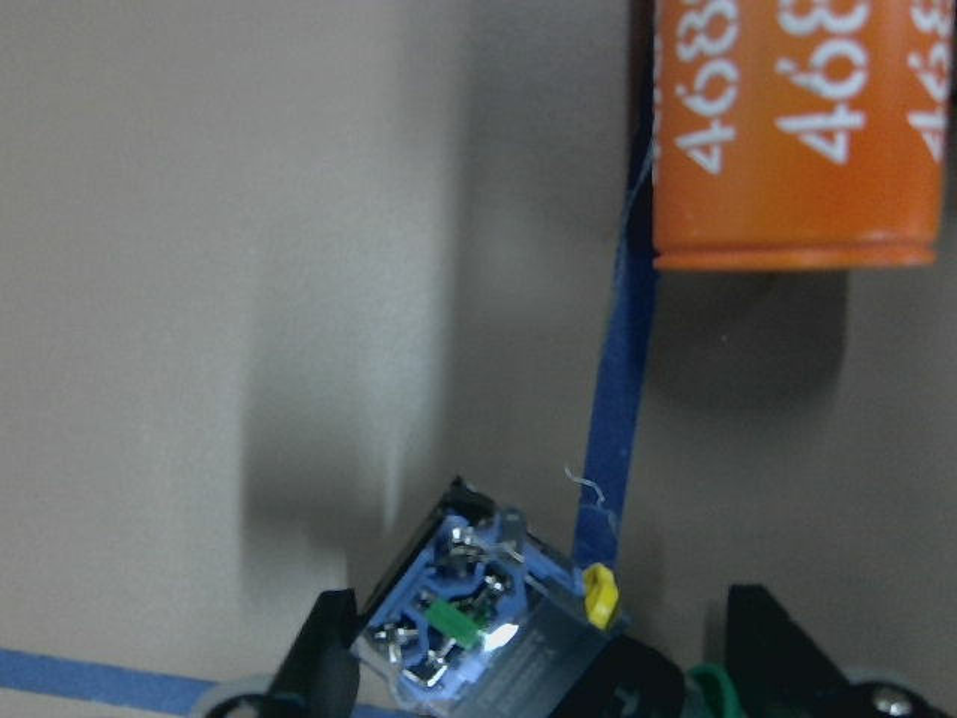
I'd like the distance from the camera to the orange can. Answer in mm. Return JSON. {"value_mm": 102}
